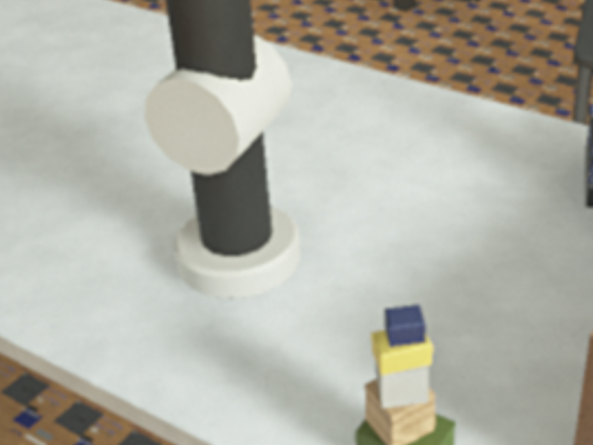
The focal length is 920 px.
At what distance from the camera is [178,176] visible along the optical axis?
1.15 metres

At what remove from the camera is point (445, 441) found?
73.9 centimetres

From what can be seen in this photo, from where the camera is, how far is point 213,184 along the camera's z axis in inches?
35.50

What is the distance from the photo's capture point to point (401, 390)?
0.70 m
